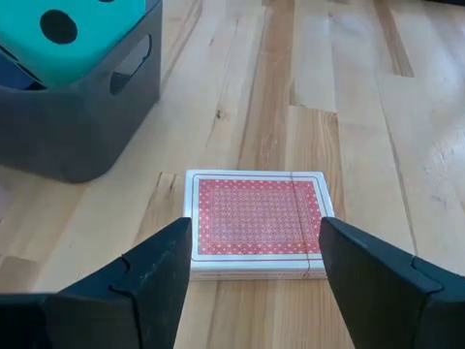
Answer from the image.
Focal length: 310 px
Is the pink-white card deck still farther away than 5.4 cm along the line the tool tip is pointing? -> yep
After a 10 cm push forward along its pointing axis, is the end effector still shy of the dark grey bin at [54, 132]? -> nope
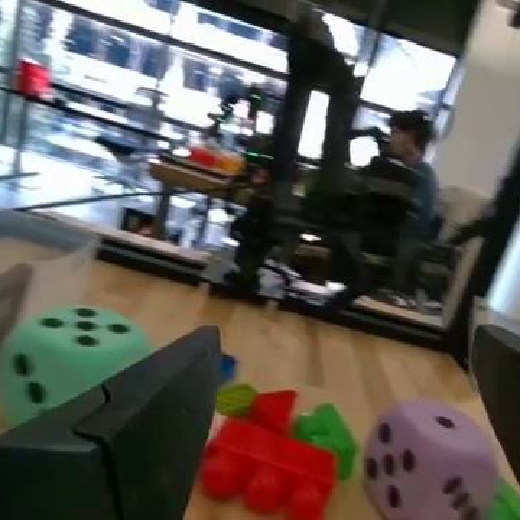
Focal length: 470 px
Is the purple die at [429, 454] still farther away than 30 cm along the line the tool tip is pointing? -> nope
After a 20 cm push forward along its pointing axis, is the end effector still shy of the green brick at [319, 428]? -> yep
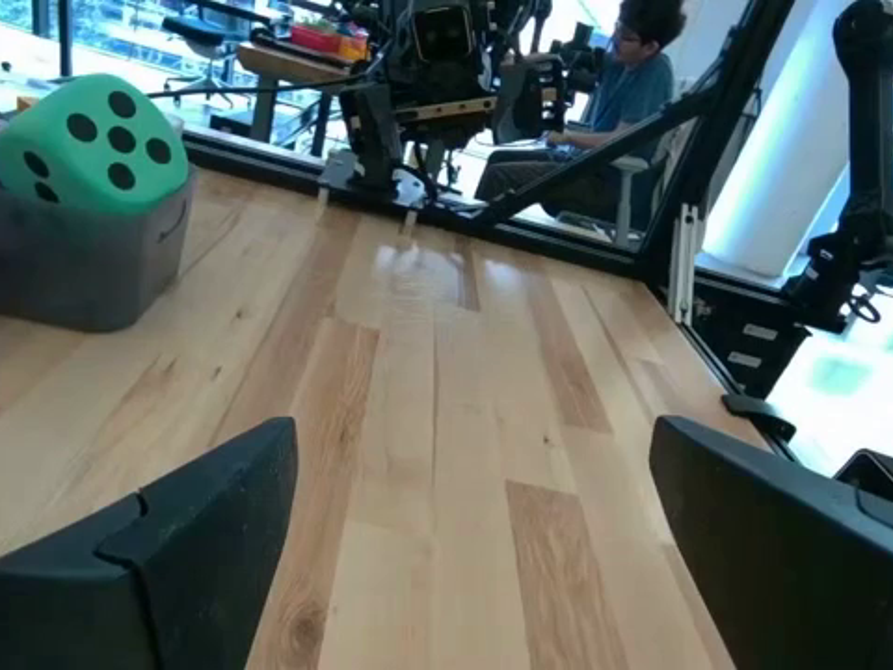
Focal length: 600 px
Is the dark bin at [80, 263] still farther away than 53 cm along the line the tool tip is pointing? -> nope
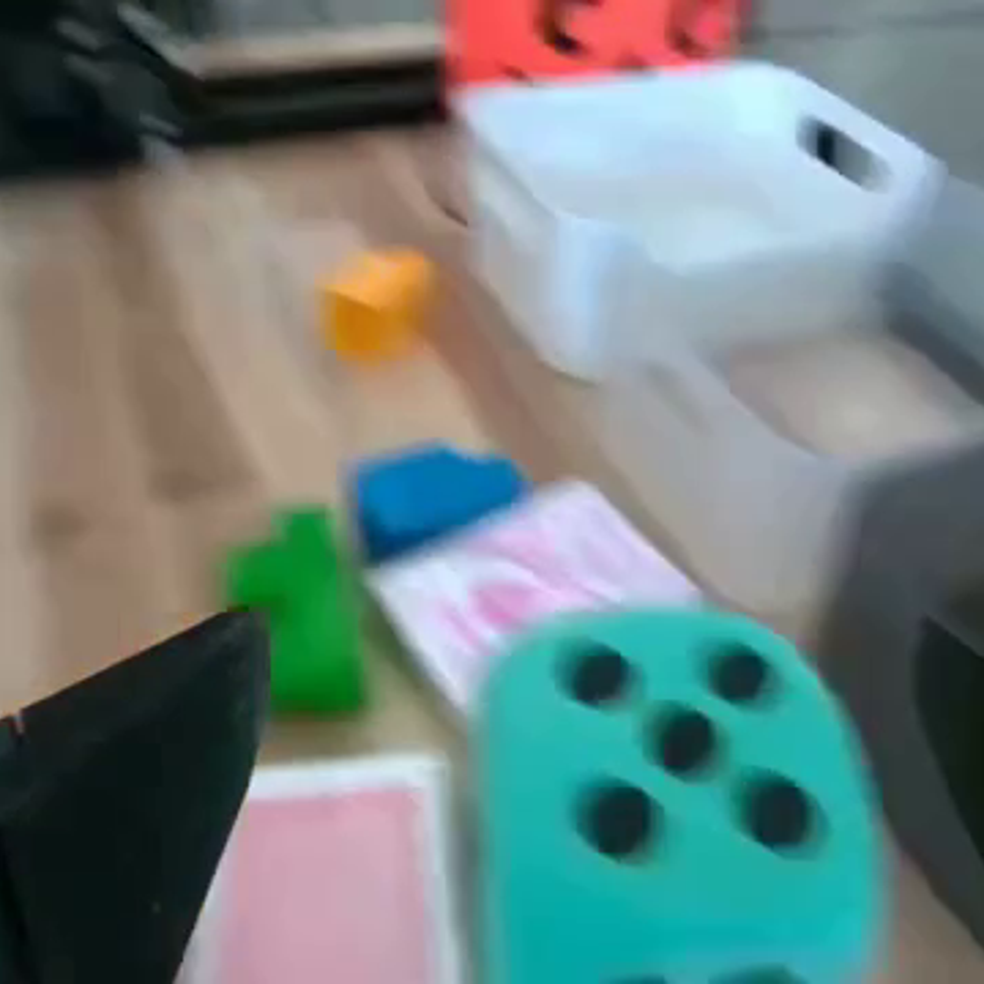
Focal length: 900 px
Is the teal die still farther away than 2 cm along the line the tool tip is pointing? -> yep
